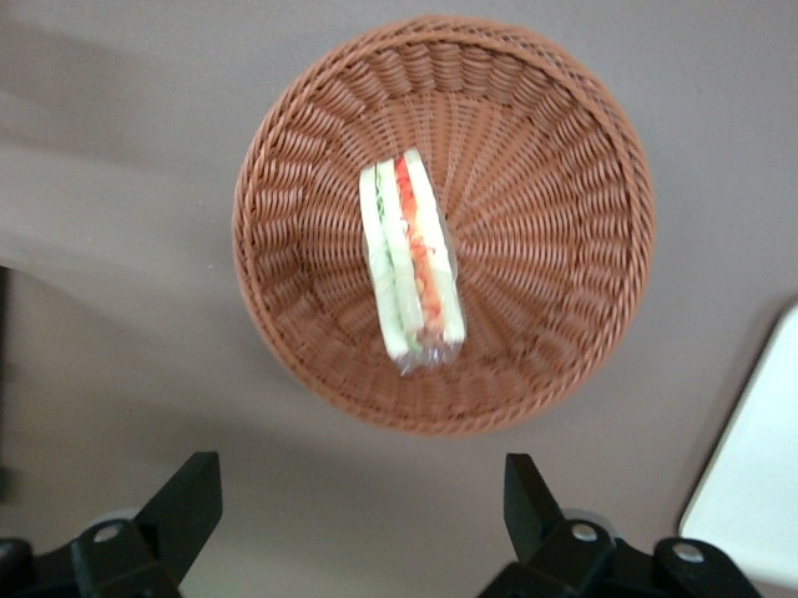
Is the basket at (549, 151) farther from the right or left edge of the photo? left
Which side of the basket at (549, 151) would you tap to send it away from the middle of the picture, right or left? left
